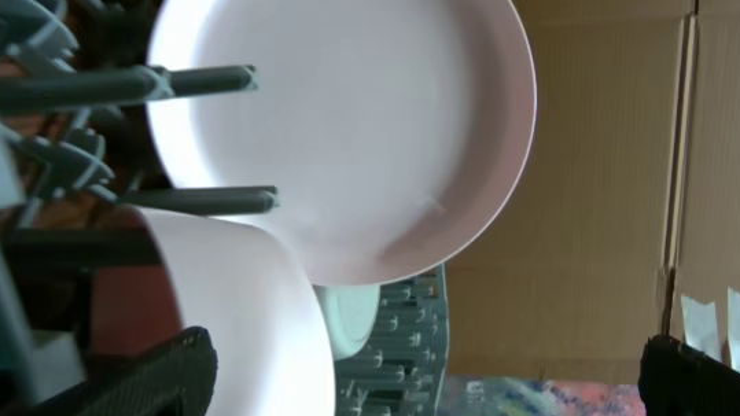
### Should you shift left or right to be lined up with the plate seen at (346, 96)?
left

### Do the fingers need to come up or go down in the wrist cam's view to aim at the plate?
up

### Tell me how much farther the gripper must advance to line up with the plate. Answer in inches.
6.2

